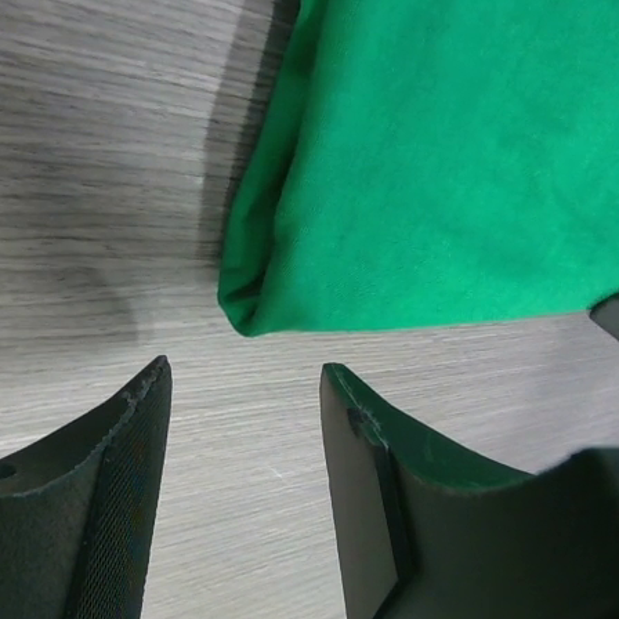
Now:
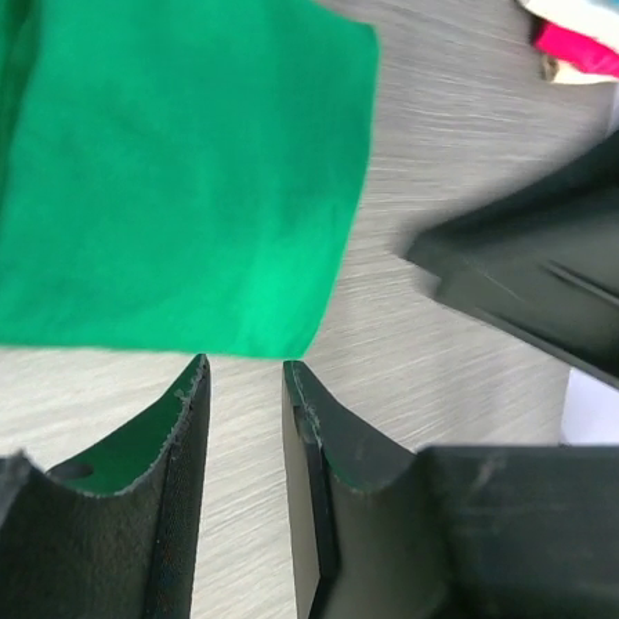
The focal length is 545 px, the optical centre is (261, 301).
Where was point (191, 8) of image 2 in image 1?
out of view
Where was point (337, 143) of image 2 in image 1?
out of view
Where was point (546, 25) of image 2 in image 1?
out of view
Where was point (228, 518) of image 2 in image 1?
hidden
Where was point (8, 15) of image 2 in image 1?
out of view
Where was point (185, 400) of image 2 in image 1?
on the gripper
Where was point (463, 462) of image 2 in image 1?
on the gripper
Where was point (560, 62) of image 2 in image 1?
out of view
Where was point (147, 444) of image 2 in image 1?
on the gripper
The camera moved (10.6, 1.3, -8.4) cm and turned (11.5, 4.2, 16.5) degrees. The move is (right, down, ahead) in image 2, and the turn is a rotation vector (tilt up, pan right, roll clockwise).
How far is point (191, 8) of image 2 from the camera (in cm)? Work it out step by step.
In image 1: out of view, so can't triangulate
Depth by eye ~ 24.5 cm
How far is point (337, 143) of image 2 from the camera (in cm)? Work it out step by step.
In image 1: out of view, so can't triangulate
Depth by eye ~ 32.0 cm
